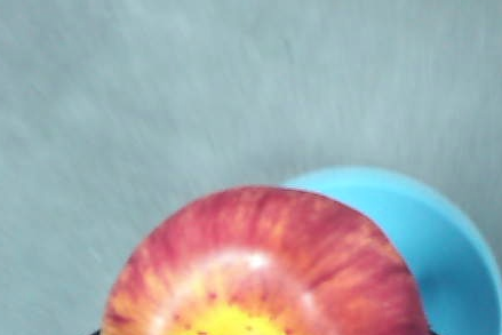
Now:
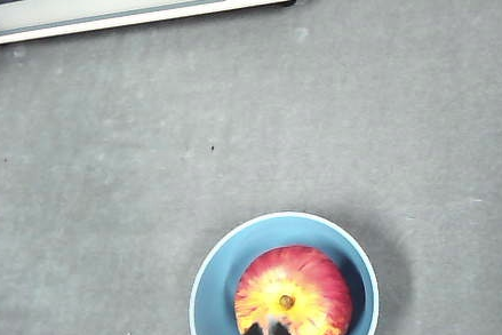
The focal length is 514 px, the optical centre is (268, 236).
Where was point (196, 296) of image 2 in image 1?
hidden
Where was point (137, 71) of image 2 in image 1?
out of view
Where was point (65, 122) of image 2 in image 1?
out of view
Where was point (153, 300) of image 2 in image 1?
[145, 220]
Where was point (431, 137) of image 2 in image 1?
out of view
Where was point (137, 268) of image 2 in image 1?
[136, 168]
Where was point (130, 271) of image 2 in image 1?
[124, 169]
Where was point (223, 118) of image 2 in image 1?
[316, 16]
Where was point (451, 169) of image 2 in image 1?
out of view
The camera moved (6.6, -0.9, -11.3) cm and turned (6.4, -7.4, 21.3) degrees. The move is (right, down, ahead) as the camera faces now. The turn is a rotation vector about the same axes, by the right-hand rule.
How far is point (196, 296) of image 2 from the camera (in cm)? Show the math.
In image 1: hidden, so can't triangulate
Estimated depth ≈ 33.4 cm
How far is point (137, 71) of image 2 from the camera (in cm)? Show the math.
In image 1: out of view, so can't triangulate
Estimated depth ≈ 49.5 cm
